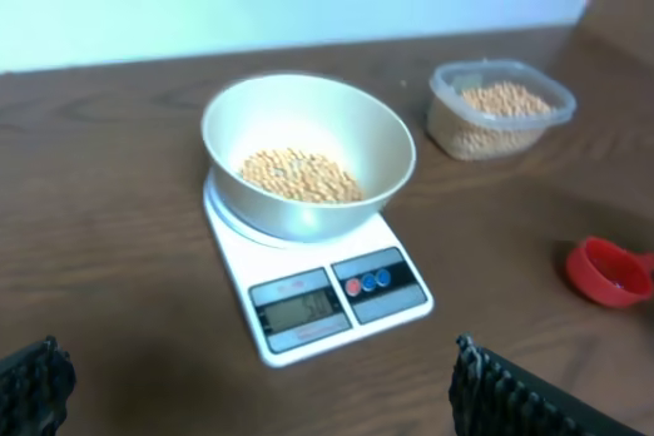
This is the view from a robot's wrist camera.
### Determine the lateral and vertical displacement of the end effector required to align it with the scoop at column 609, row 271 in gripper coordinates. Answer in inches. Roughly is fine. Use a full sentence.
Aligning the claw with the scoop at column 609, row 271 in gripper coordinates takes 13 in right and 5 in down.

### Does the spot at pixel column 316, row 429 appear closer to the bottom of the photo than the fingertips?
Yes.

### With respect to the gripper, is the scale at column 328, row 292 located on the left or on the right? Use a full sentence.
With the gripper as reference, the scale at column 328, row 292 sits to the right.

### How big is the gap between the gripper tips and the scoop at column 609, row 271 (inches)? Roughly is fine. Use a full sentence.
The separation between the fingertips and the scoop at column 609, row 271 measures 17 in.

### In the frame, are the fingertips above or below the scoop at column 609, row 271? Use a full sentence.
In the frame, the fingertips are below the scoop at column 609, row 271.

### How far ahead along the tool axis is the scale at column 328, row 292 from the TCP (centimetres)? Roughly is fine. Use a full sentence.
Moving straight along its axis, the tool tip reaches the level of the scale at column 328, row 292 after 20 cm.

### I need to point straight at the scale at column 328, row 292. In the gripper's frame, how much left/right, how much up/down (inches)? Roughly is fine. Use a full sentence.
The sideways and vertical offset from the gripper's axis to the scale at column 328, row 292 is 2 in right and 5 in down.

